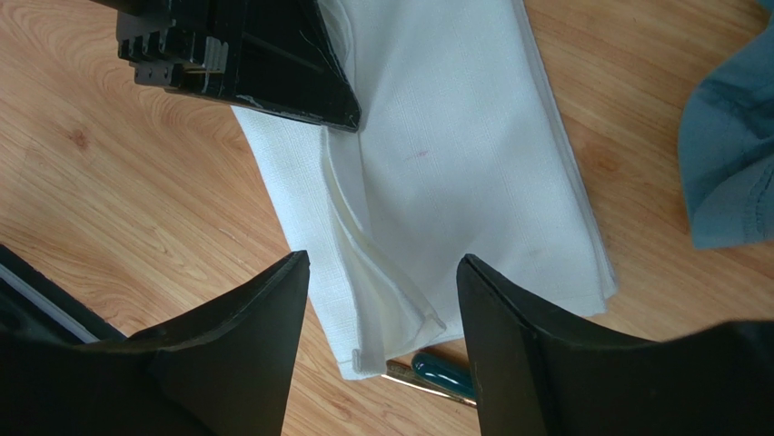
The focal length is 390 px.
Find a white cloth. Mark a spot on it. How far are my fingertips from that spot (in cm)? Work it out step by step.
Where the fingertips would meet: at (380, 261), depth ≈ 14.9 cm
White cloth: at (450, 183), depth ≈ 20.8 cm
Ahead = object depth - fingertip depth = 20.8 - 14.9 = 5.9 cm
Right of the fingertips ≈ 3.7 cm
Down from the fingertips ≈ -3.4 cm
Distance = √(ahead² + right² + down²) = √(5.9² + 3.7² + (-3.4)²) = 7.7 cm
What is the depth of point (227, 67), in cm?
13.4
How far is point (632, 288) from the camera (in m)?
0.192
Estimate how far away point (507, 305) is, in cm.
9.3
